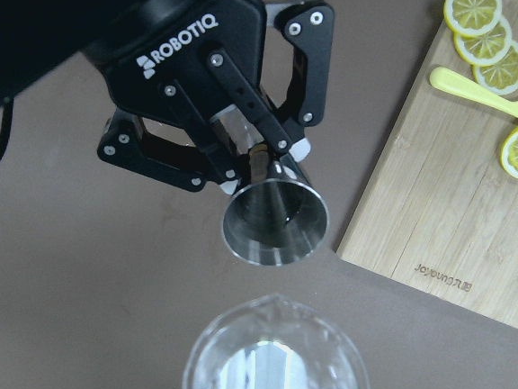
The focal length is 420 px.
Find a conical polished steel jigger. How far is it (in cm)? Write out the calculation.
Position in the image: (275, 222)
Edge pixels: (258, 264), (298, 165)
Size in pixels = √((298 − 258)² + (264 − 165)²) = 107 px
Actual size ≈ 6.2 cm
Depth = focal length × actual size ÷ size in pixels = 420 × 6.2 ÷ 107 = 24.3 cm
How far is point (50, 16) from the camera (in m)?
0.12
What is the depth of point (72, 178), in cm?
46.1
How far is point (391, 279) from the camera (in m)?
0.49
